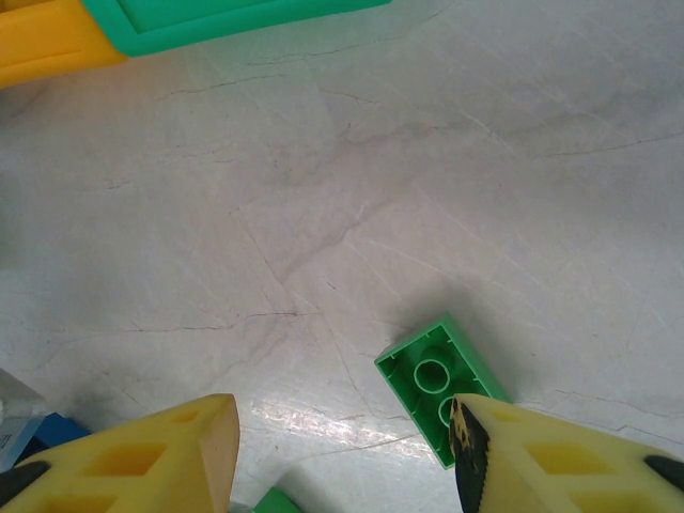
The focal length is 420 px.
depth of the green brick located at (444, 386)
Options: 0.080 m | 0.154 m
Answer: 0.154 m
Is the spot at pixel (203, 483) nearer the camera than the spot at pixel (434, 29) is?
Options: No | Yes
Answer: Yes
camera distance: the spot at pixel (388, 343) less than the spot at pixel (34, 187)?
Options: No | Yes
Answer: Yes
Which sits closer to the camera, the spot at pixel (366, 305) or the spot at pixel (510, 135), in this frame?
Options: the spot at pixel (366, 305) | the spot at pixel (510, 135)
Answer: the spot at pixel (510, 135)
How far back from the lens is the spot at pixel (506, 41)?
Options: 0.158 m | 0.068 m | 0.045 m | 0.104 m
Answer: 0.158 m
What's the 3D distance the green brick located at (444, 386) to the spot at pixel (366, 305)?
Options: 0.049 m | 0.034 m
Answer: 0.049 m
